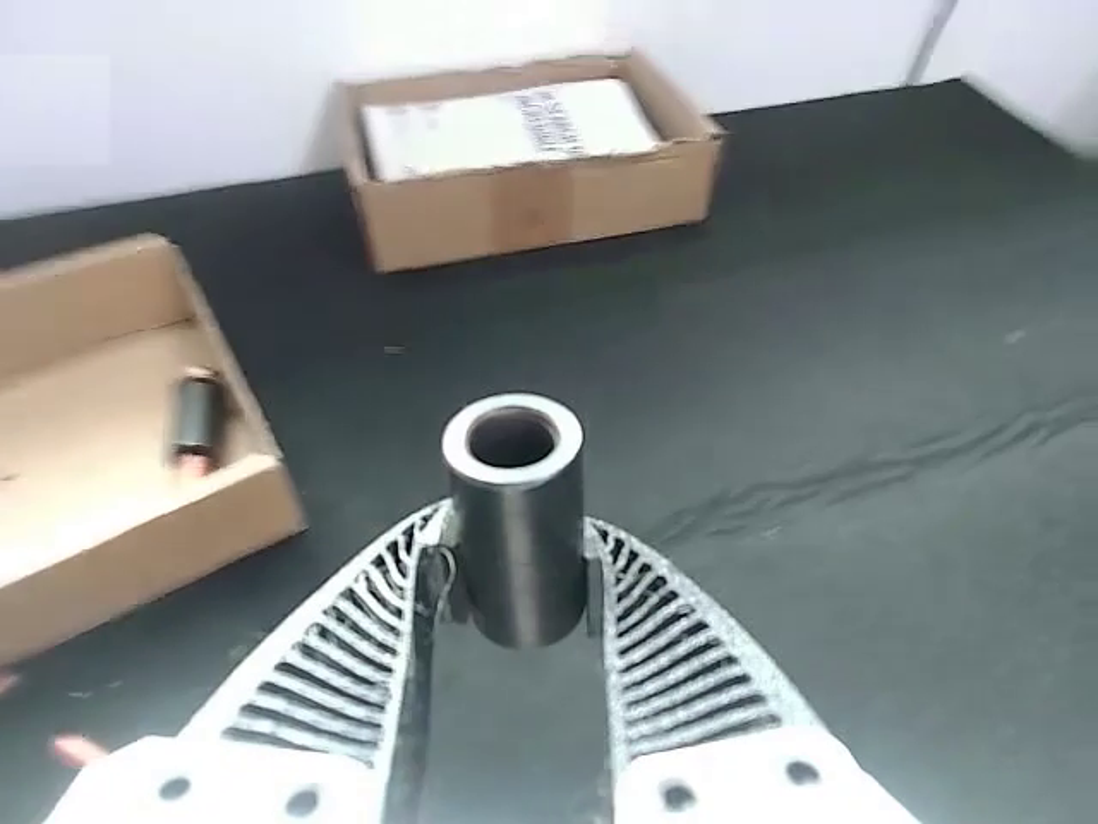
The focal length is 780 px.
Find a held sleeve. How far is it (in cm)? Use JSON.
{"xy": [517, 569], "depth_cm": 11.4}
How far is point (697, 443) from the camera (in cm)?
33.1
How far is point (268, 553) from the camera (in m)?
0.29
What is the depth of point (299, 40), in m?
0.42
